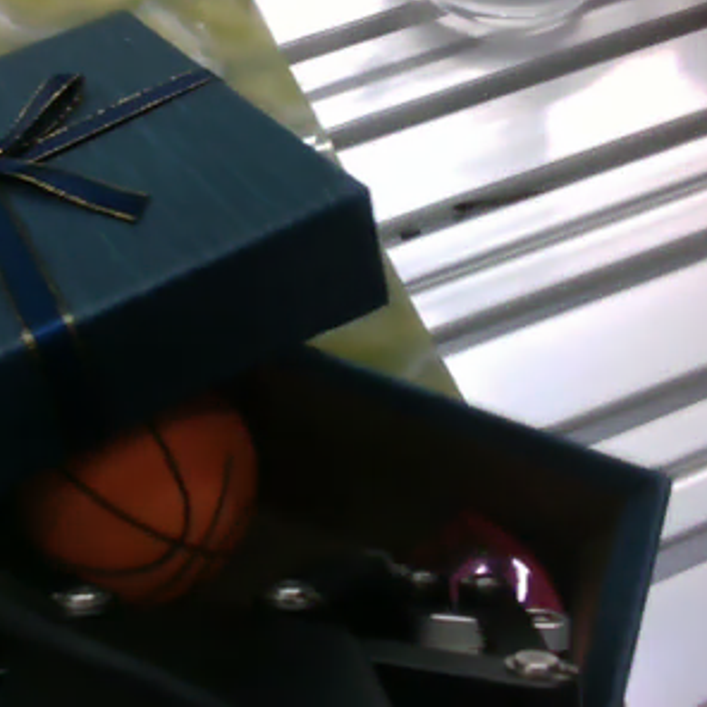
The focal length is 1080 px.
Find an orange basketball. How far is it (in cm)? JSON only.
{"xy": [139, 512], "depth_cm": 24.1}
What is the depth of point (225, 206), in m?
0.24
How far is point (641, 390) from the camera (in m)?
0.32
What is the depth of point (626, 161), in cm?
35.3
